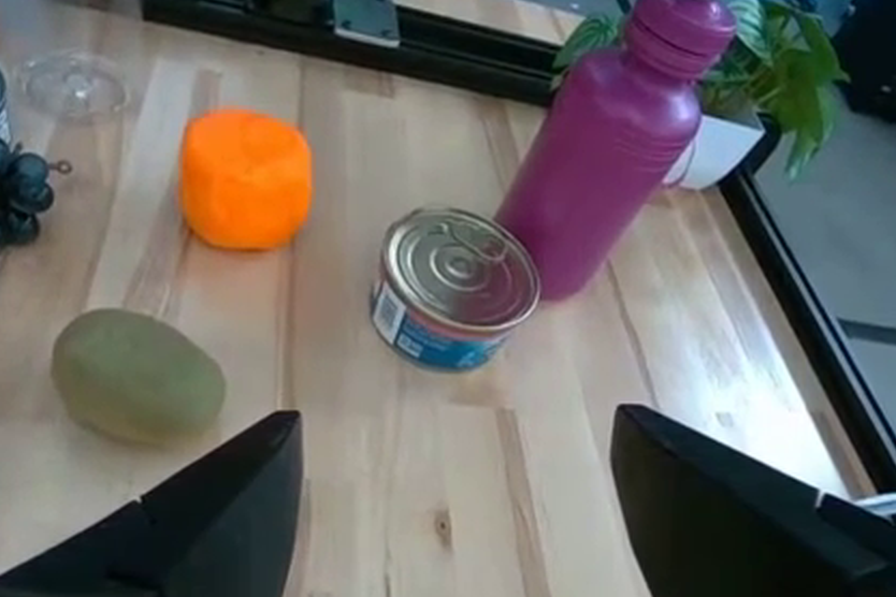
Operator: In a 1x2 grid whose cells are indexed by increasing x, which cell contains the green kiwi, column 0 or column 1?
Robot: column 0
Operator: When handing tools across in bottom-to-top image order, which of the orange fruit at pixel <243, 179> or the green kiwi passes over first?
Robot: the green kiwi
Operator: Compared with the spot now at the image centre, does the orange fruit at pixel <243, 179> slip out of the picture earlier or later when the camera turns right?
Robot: earlier
